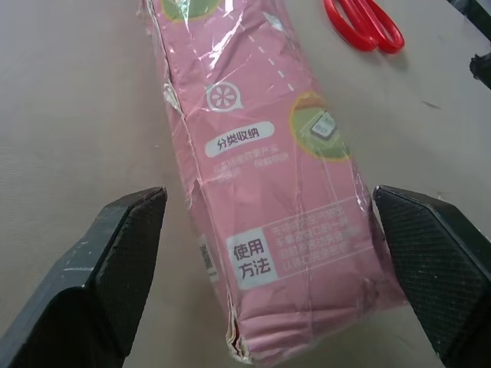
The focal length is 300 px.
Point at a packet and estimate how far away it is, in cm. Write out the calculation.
Pixel: (261, 152)
Endpoints: (185, 191), (341, 136)
Size in pixels = √((341 - 185)² + (191 - 136)²) = 165 px
Physical size ≈ 5.5 cm
Distance = focal length · physical size / size in pixels = 300 · 5.5 / 165 = 10.0 cm
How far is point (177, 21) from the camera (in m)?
0.11
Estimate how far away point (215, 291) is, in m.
0.09
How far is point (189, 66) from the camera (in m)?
0.11
